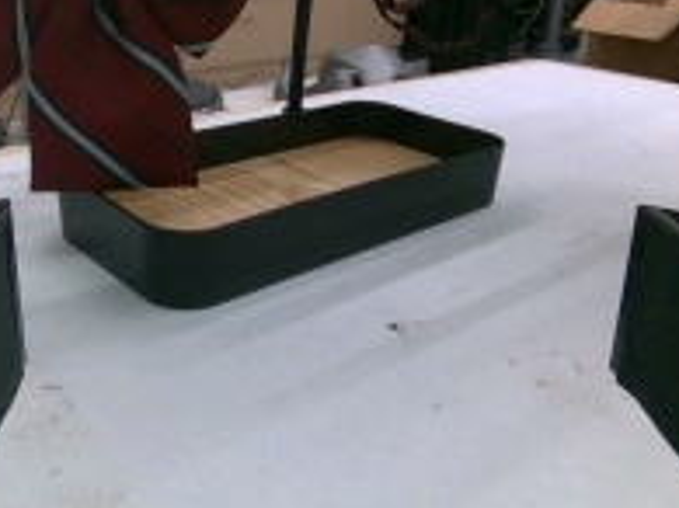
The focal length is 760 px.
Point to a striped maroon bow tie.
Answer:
(29,8)

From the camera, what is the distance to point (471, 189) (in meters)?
0.358

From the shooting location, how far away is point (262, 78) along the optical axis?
126.48 inches

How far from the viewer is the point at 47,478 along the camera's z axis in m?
0.183

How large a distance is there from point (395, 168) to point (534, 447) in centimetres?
20.0

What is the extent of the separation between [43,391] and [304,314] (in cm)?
9.3

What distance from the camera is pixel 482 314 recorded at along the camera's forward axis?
0.278 meters

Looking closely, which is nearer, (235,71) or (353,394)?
(353,394)

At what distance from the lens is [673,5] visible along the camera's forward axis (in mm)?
2215

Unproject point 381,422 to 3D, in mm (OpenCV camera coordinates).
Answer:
(11, 47, 218)

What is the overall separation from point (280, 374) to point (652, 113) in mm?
442

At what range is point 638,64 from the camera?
7.266ft

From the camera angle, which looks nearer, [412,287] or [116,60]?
[116,60]

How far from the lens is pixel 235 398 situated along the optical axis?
221 mm

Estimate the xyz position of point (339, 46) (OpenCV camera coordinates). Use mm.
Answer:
(-6, -929, 3363)

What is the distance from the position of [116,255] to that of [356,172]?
145mm

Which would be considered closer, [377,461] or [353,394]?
[377,461]

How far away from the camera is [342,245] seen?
305mm
